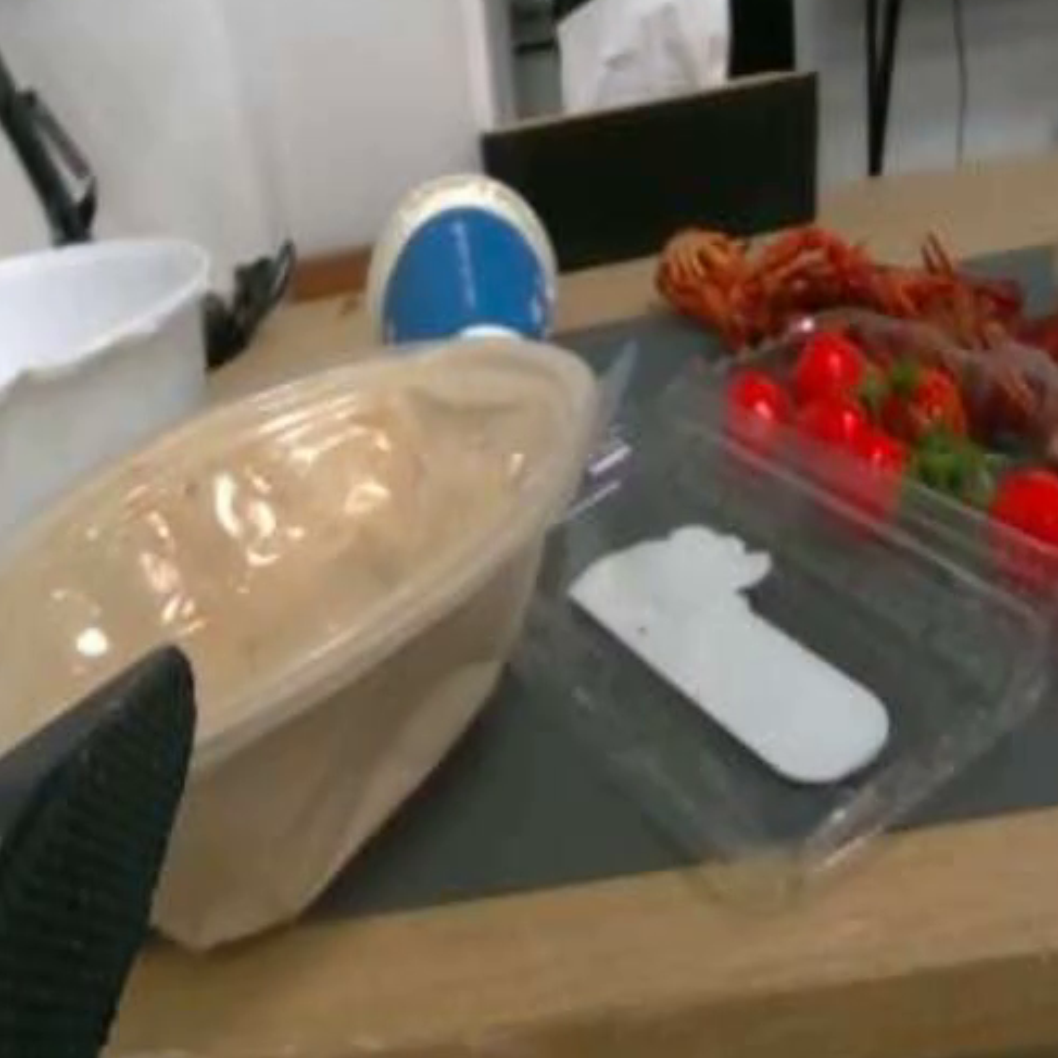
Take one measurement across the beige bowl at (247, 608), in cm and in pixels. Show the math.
Actual span ~ 11.7 cm
Edge pixels: (104, 476), (426, 774)
Apparent span = sqrt((426 - 104)**2 + (774 - 476)**2) = 439 px
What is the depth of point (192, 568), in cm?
31.0
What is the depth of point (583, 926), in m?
0.24
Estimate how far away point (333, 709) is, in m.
0.23
